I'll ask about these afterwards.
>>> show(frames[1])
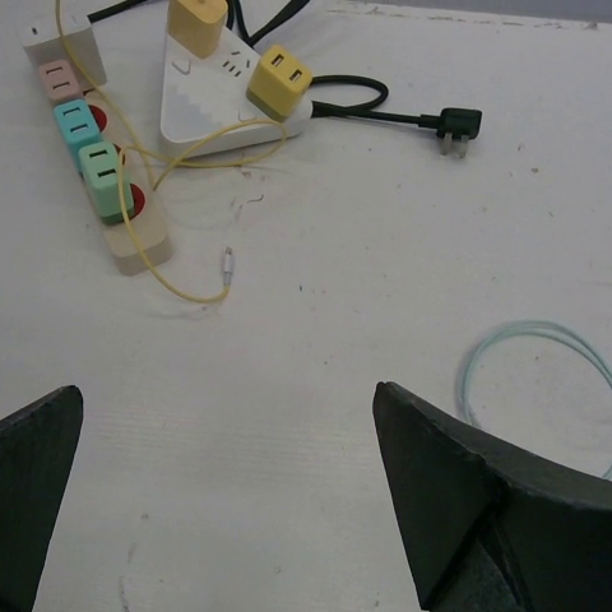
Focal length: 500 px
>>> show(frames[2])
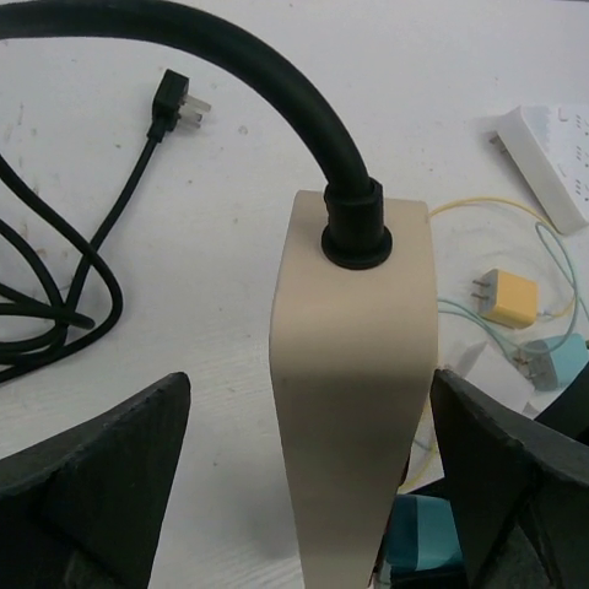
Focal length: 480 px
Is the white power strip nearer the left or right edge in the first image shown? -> left
